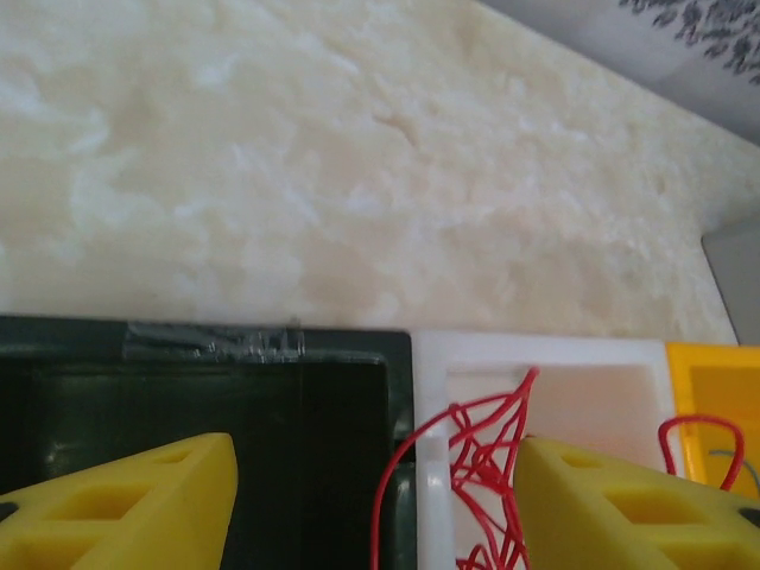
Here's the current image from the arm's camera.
For a person standing where the camera is and facing the same way, which hand, left or right, is nearer to the yellow bin at pixel (716, 379)? right
Does the part of the yellow bin at pixel (716, 379) fall inside the right half of the frame? yes
